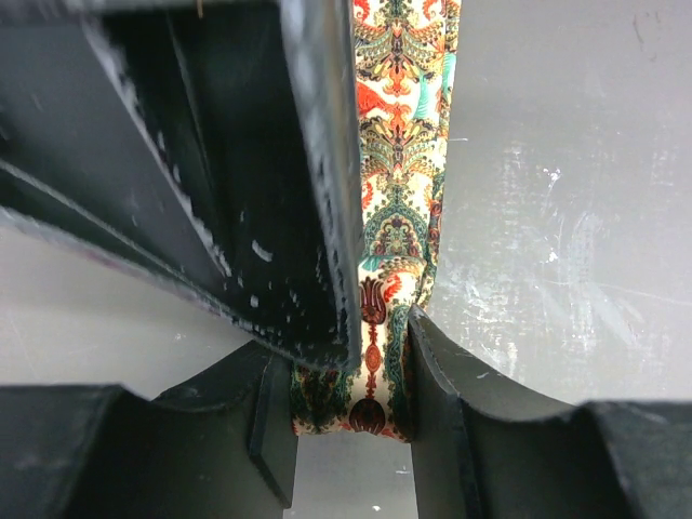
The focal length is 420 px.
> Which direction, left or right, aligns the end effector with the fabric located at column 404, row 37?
Right
